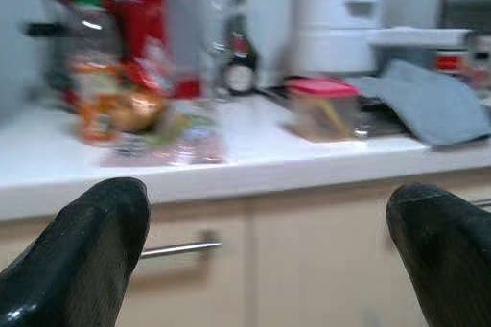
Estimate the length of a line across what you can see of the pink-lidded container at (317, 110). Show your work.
Actual span ~ 8.9 cm
Opposite edges: (292, 110), (358, 110)
Span in the image = 358 - 292 = 66 px
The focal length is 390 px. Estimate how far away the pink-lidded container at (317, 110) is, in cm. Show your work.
Distance = focal length * actual span / span in the image = 390 * 8.9 / 66 = 52.6 cm
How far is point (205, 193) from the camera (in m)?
0.44
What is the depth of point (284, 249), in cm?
50.5
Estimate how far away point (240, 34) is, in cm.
86.8
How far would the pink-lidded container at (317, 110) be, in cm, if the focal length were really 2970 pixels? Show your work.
Distance = focal length * actual span / span in the image = 2970 * 8.9 / 66 = 400.5 cm
